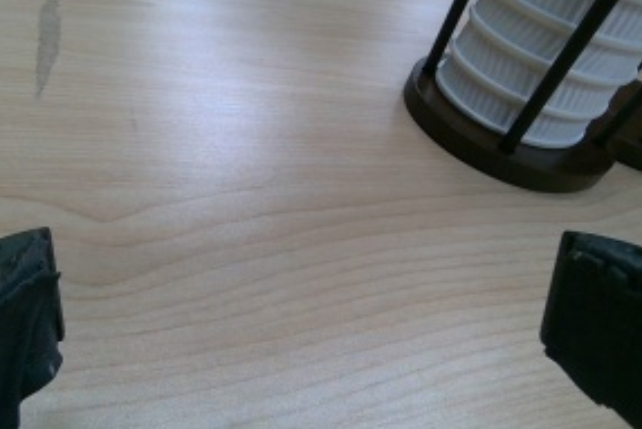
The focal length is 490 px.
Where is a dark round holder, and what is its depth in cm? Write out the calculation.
Position in the image: (544, 169)
Endpoints: (404, 94), (596, 181)
Apparent span = sqrt((596 - 404)^2 + (181 - 94)^2) = 211 px
Physical span ≈ 9.7 cm
Distance = focal length * physical span / apparent span = 490 * 9.7 / 211 = 22.5 cm
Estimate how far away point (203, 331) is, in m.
0.13
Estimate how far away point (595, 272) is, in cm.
7.5
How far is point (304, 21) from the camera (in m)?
0.29
